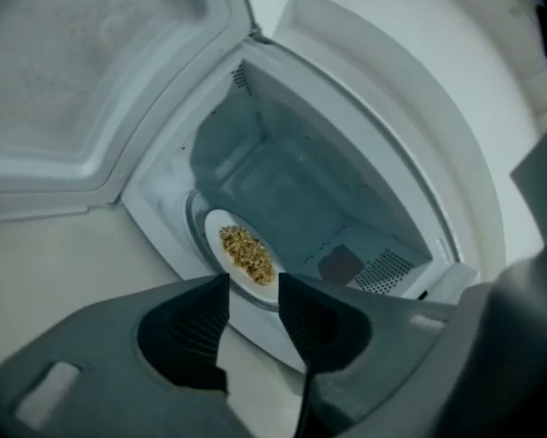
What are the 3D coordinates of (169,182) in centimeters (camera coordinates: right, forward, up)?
(-13.6, 17.2, 4.6)

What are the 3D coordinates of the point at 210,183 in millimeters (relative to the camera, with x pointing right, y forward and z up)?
(-138, 315, 77)

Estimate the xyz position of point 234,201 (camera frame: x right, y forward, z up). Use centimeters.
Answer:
(-10.0, 38.2, 4.4)

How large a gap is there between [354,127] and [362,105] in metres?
0.02

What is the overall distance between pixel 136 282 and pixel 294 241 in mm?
349

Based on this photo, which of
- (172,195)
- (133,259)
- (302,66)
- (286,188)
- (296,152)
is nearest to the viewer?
(302,66)

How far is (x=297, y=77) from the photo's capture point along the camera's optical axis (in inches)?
3.98

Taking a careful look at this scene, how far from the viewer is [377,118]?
0.10m

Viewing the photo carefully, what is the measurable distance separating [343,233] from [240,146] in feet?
1.00

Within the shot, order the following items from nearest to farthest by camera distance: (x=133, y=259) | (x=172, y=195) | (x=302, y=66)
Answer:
(x=302, y=66) < (x=133, y=259) < (x=172, y=195)

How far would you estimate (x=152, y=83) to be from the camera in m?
0.07

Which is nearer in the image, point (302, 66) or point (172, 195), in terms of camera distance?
point (302, 66)

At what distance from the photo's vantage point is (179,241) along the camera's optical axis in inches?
5.34

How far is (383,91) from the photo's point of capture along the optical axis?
0.38 m

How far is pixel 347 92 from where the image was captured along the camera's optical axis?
0.329 ft

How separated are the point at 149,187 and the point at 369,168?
0.22m

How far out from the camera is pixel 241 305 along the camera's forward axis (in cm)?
14.9

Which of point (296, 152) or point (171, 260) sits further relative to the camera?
point (296, 152)

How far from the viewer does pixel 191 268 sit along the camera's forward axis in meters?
0.14

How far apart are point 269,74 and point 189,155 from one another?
0.538 feet

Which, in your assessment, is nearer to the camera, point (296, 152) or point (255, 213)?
point (296, 152)

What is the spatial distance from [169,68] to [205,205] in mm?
184

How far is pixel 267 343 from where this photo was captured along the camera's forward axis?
0.493ft
